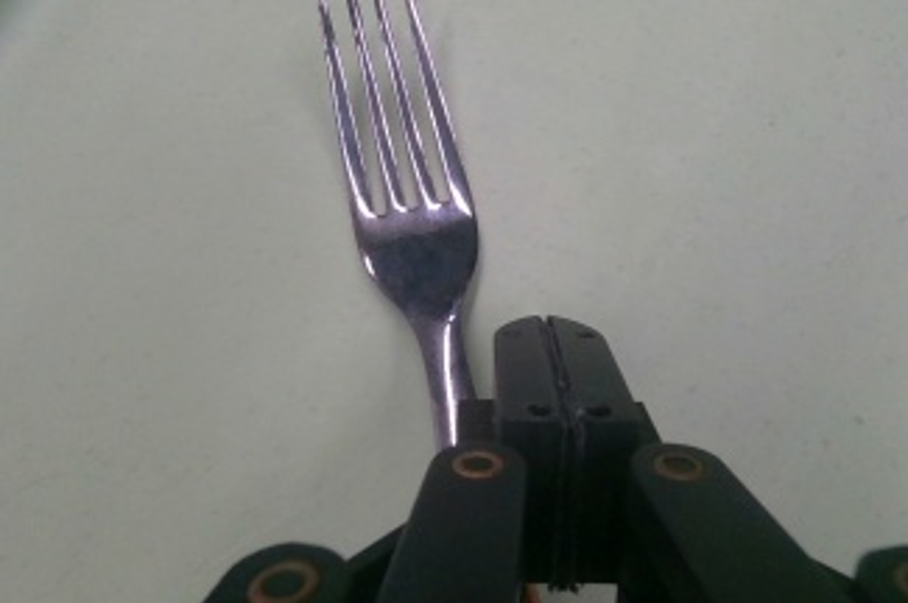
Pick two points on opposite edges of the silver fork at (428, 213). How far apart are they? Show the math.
Actual size ≈ 2.4 cm
Edge pixels: (357, 230), (471, 204)
Size in pixels = √((471 - 357)² + (230 - 204)²) = 117 px
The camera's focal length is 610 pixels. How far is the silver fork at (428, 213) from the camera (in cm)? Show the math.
Depth = focal length × actual size / size in pixels = 610 × 2.4 / 117 = 12.5 cm
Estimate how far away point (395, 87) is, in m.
0.131
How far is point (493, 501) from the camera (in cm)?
6.3
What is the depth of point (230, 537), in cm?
11.0
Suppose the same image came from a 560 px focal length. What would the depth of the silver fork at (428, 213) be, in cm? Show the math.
Depth = focal length × actual size / size in pixels = 560 × 2.4 / 117 = 11.5 cm
